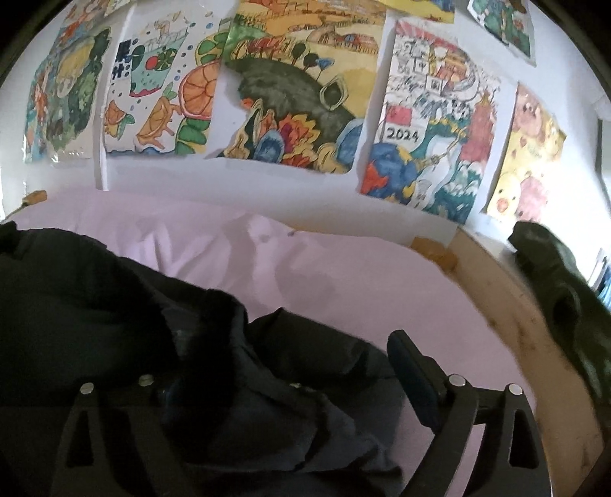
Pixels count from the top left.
Tell me the distance from the camera to pixel column 295, row 81. I need it in millimetres. Its depth is about 294mm.
Which of these two is further from the camera: pixel column 256, row 170, pixel column 425, row 270? I think pixel column 256, row 170.
Which one is closer up, pixel column 286, row 127 or pixel column 221, row 279? Should be pixel column 221, row 279.
